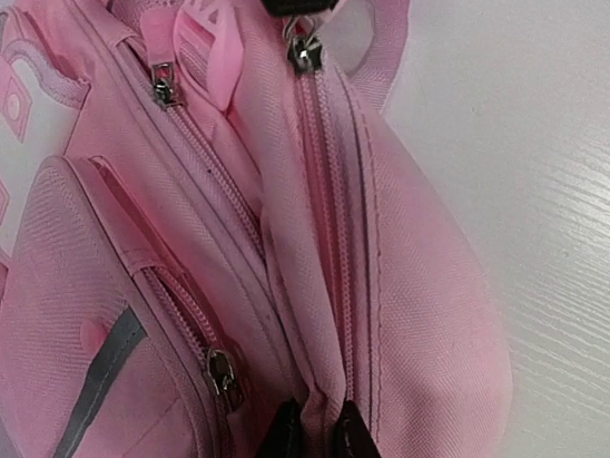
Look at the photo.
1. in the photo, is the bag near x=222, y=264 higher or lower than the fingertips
In the photo, the bag near x=222, y=264 appears higher than the fingertips.
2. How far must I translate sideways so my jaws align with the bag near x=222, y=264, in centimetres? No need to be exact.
The left/right gap between the gripper fingers and the bag near x=222, y=264 measures 3 cm left.
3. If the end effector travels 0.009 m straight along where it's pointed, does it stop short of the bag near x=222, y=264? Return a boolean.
true
